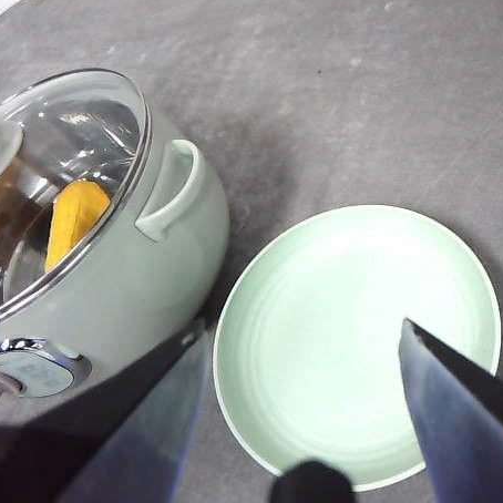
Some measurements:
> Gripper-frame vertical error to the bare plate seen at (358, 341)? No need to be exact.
12 centimetres down
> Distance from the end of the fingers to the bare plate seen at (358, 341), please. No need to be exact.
22 centimetres
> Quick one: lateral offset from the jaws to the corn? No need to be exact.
18 centimetres left
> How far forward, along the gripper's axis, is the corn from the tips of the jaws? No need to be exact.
27 centimetres
